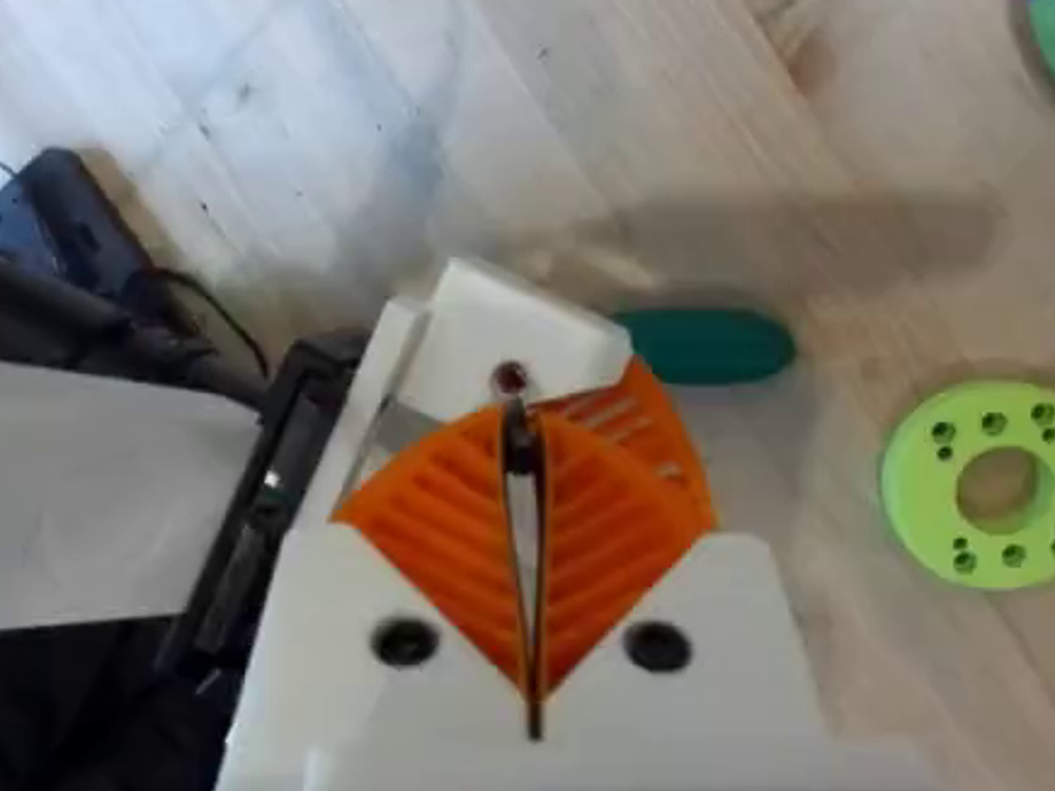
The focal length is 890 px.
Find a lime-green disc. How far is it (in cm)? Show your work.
Pixel: (1012, 552)
Endpoints: (1000, 382), (1000, 588)
Size in the image = 588 − 382 = 206 px
True size ≈ 8.7 cm
Distance from the camera = focal length × true size ÷ size in the image = 890 × 8.7 ÷ 206 = 37.6 cm
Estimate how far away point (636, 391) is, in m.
0.234
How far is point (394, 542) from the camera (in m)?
0.139
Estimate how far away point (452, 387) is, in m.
0.231
